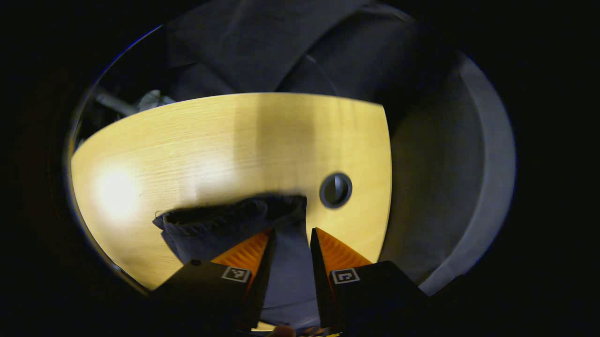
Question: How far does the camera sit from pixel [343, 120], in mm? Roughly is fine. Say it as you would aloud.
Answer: Two hundred twenty-five millimetres

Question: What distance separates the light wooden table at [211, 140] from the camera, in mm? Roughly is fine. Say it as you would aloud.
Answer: One hundred fifty-four millimetres

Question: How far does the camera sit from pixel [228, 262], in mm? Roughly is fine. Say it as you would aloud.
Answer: Seventy-three millimetres

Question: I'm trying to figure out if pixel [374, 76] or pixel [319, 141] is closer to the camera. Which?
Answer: Pixel [319, 141]

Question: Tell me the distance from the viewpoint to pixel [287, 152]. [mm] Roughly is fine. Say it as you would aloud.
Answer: One hundred ninety-three millimetres

